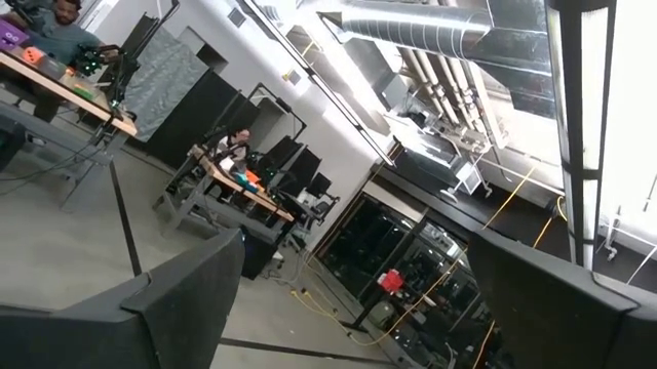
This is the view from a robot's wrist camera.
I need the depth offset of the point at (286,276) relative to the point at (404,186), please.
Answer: About -0.79 m
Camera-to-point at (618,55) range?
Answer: About 1.21 m
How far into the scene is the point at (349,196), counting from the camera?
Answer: About 5.93 m
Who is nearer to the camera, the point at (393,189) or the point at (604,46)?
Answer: The point at (604,46)
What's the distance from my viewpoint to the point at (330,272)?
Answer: About 5.82 m
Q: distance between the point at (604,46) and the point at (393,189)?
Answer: About 4.59 m
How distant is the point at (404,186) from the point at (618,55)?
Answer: About 4.37 m
